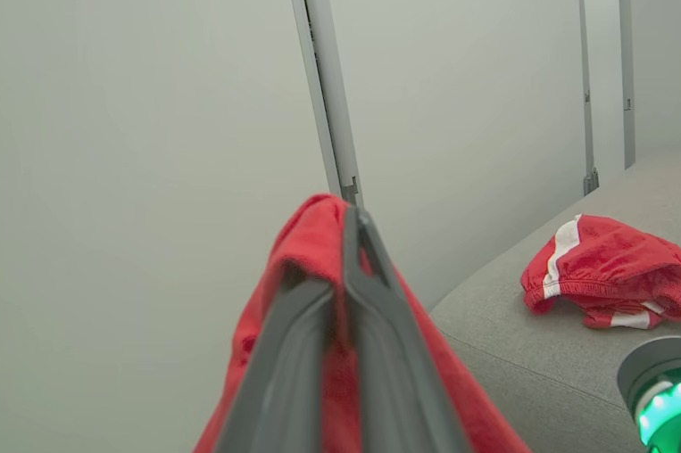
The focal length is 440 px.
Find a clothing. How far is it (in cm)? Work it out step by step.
Pixel: (606, 265)
Edge pixels: (605, 327), (632, 227)
Span in the image = sqrt((632 - 605)^2 + (327 - 227)^2) = 104 px
Real span: about 12.3 cm
Depth = focal length * real span / span in the image = 440 * 12.3 / 104 = 52.0 cm
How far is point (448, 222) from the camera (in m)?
1.057
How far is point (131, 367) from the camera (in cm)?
59.7
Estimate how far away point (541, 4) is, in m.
1.231
